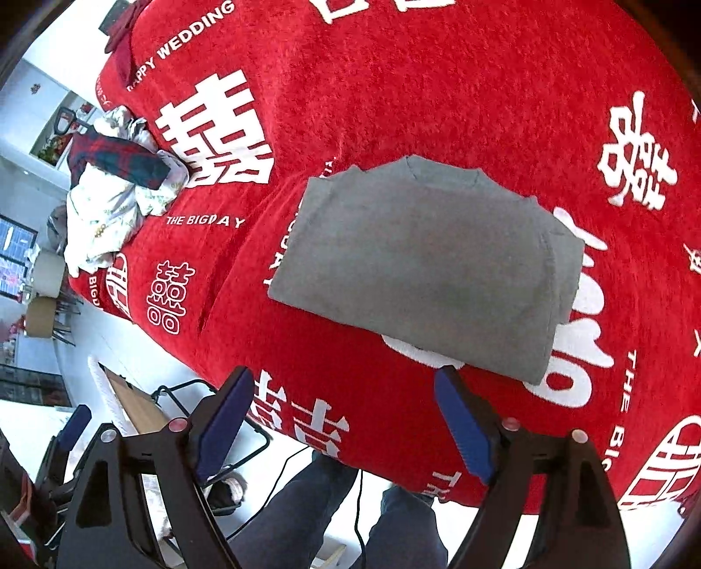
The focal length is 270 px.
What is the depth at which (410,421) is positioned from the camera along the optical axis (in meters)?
0.312

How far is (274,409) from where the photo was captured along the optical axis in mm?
408

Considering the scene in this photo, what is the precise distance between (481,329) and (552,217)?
0.227 m

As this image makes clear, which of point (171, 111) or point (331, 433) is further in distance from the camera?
point (171, 111)

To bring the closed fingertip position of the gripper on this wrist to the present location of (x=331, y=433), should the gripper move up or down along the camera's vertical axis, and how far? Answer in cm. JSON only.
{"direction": "down", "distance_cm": 16.0}

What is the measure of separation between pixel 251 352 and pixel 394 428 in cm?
25.0

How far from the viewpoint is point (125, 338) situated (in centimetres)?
111.9

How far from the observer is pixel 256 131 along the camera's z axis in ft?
1.671

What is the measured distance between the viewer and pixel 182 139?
1.804 feet

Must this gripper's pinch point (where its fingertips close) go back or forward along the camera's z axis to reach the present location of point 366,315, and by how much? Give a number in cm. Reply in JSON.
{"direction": "forward", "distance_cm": 23.5}

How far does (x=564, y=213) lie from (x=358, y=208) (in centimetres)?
34.7

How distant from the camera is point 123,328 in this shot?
3.751 ft

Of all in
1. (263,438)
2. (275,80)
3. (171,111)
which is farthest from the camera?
(263,438)

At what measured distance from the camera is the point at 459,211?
368mm

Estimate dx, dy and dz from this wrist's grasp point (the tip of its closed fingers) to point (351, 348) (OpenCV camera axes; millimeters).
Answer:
(9, 33, 234)

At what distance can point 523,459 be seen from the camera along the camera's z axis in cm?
5.5

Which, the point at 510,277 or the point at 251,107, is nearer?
the point at 510,277

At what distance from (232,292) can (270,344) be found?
5.43 inches

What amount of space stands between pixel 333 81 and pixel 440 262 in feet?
1.075

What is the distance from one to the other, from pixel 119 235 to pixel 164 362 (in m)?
0.620

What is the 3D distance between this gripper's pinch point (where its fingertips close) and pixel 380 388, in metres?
0.228

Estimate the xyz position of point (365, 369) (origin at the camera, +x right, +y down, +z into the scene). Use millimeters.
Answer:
(29, 95, 350)

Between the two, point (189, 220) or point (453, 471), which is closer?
point (453, 471)

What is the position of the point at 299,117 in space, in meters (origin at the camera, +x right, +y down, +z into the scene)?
(-0.081, -0.326, 0.412)

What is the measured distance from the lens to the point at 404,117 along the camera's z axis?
348mm

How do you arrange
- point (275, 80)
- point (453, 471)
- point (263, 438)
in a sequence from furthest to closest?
point (263, 438)
point (275, 80)
point (453, 471)

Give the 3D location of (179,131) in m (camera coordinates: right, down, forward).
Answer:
(-0.437, -0.443, 0.526)
